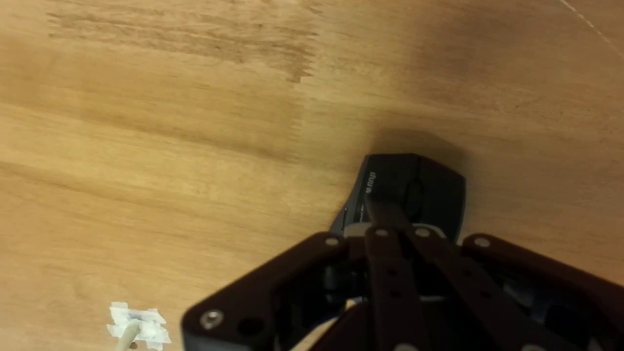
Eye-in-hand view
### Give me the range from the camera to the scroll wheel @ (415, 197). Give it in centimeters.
Approximately 17.9 cm.

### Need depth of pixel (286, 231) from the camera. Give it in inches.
Approximately 8.7 in.

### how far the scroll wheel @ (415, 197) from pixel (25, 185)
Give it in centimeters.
Approximately 23.8 cm.

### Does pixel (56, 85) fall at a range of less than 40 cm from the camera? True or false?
True.

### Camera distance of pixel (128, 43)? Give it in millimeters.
Approximately 183 mm.

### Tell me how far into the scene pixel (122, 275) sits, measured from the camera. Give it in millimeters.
Approximately 251 mm.

